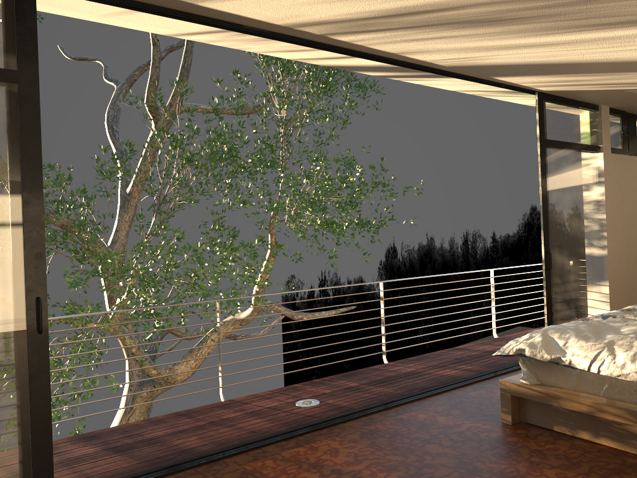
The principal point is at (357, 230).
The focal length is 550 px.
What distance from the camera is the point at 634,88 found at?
458cm

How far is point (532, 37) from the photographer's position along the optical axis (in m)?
3.12

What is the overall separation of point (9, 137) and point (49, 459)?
1.50 metres

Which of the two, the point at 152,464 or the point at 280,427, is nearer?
the point at 152,464

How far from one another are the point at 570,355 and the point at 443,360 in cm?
210

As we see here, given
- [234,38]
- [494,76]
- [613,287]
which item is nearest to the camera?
[234,38]

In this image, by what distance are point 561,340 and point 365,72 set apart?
2.73 m

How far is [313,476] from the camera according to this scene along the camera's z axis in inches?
111

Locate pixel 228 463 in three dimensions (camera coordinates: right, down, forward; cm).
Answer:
(-71, 128, 302)

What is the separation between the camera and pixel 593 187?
5.63 meters

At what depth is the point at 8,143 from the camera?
2506 millimetres

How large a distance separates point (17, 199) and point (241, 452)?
5.87 feet

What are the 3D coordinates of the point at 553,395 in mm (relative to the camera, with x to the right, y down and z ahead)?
(1147, 960, 3205)

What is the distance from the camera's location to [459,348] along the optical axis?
569 centimetres

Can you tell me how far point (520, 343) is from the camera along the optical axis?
3.43 m

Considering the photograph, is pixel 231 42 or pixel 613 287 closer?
pixel 231 42

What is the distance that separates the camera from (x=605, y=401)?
2993mm

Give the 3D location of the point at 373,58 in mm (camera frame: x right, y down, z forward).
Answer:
(120, -1235, 3951)

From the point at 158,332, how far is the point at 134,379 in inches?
53.5

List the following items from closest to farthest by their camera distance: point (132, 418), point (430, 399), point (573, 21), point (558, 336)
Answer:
point (573, 21), point (558, 336), point (430, 399), point (132, 418)

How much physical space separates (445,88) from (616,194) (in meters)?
2.22

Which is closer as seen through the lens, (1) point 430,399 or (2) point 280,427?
(2) point 280,427

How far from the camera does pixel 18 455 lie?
2.50m
